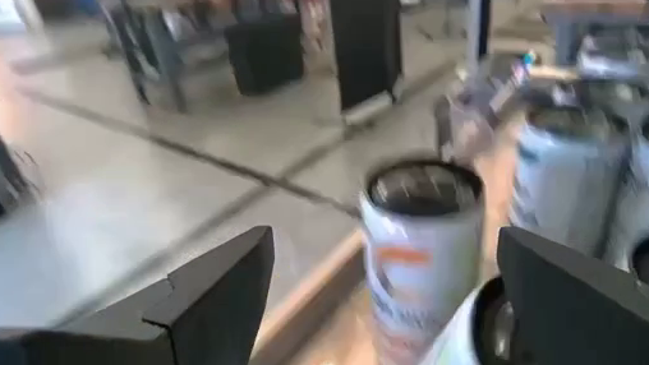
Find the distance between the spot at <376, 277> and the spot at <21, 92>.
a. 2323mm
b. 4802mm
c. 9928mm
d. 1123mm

b

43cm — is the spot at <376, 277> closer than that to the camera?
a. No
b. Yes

b

